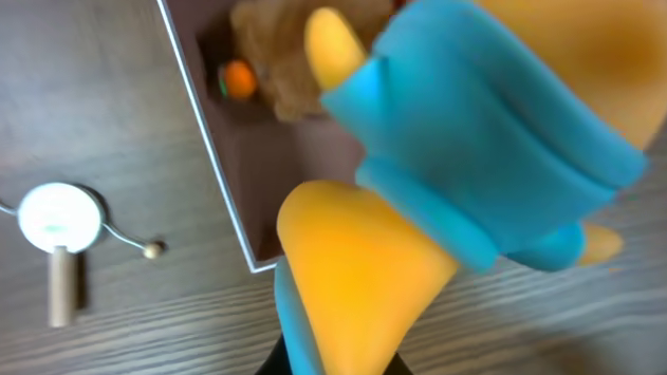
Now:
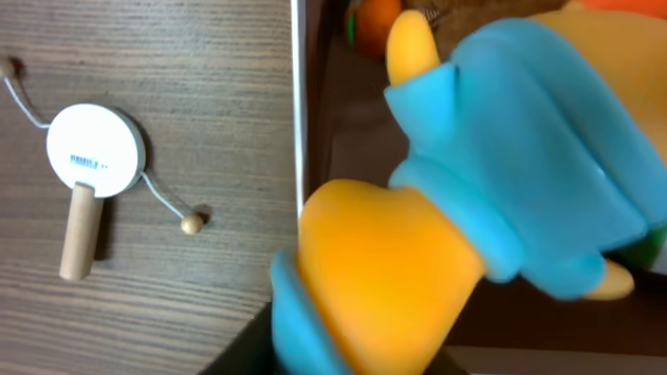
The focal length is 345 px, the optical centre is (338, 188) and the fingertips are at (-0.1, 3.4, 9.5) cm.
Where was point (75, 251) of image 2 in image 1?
[61, 301]
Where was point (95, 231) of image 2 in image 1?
[74, 283]
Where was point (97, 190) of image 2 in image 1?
[69, 247]
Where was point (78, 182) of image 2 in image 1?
[54, 246]
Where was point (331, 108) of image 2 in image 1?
[227, 138]
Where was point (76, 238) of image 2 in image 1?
[60, 289]
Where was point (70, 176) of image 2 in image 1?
[45, 244]
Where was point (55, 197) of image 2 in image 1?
[33, 267]
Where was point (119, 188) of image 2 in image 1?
[88, 240]
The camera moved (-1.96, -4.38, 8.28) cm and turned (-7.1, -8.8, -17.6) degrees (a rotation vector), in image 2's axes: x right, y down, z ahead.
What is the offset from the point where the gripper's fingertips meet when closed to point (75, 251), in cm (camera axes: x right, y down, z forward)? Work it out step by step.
Same point in image 1: (61, 301)
Lens distortion: small
Without the rotation = (61, 301) rotated by (7.1, 8.8, 17.6) degrees = (130, 177)
Shift in y = 177 - 251 = -74 px
Pixels from centre = 177 - 188 = -11 px
Depth = (focal length × move down - pixels from centre × move ahead) / shift = (345 × (-4.38) - (-11) × 8.28) / (-74) = (-1511.1 - (-91.08)) / (-74) = -1420.02 / (-74) = 19.2 cm
Right of the camera ≈ -14.9 cm
Down from the camera ≈ 3.6 cm
From the fingertips = (right, down, depth) - fingertips = (-14.9, 3.6, 19.2) - (-0.1, 3.4, 9.5) = (-14.8, 0.2, 9.7) cm
Between the fingers? no
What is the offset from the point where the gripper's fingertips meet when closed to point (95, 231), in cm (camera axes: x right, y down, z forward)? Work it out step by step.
Same point in image 1: (74, 283)
Lens distortion: small
Without the rotation = (74, 283) rotated by (7.1, 8.8, 17.6) degrees = (144, 165)
Shift in y = 165 - 231 = -66 px
Pixels from centre = 165 - 188 = -23 px
Depth = (focal length × move down - pixels from centre × move ahead) / shift = (345 × (-4.38) - (-23) × 8.28) / (-66) = (-1511.1 - (-190.44)) / (-66) = -1320.66 / (-66) = 20.0 cm
Right of the camera ≈ -14.3 cm
Down from the camera ≈ 2.6 cm
From the fingertips = (right, down, depth) - fingertips = (-14.3, 2.6, 20.0) - (-0.1, 3.4, 9.5) = (-14.2, -0.8, 10.5) cm
Between the fingers? no
